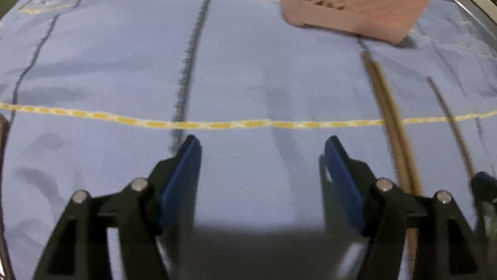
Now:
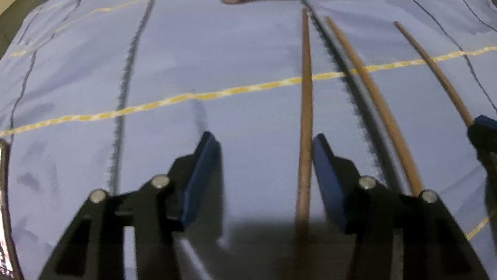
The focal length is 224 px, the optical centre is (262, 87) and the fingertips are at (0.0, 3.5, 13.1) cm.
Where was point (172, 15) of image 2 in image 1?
[235, 21]
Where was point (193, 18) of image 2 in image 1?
[258, 32]
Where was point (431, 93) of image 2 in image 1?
[448, 148]
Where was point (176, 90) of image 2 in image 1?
[248, 111]
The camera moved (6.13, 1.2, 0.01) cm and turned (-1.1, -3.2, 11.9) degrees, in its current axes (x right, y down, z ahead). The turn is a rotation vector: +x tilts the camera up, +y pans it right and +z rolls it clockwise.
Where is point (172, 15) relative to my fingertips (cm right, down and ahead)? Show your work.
Match in image 1: (235, 21)
Lens distortion: too large to triangulate
Estimated depth ≈ 20.0 cm
Right of the camera ≈ -8.9 cm
Down from the camera ≈ -7.1 cm
Offset = (right, down, depth) - fingertips = (-8.9, -7.1, 20.0) - (0.0, 3.5, 13.1) = (-8.9, -10.6, 6.9) cm
Between the fingers? no
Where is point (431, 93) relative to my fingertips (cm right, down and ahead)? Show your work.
Match in image 1: (448, 148)
Lens distortion: too large to triangulate
Estimated depth ≈ 14.7 cm
Right of the camera ≈ 14.1 cm
Down from the camera ≈ 0.5 cm
Offset = (right, down, depth) - fingertips = (14.1, 0.5, 14.7) - (0.0, 3.5, 13.1) = (14.1, -3.0, 1.6) cm
Between the fingers? no
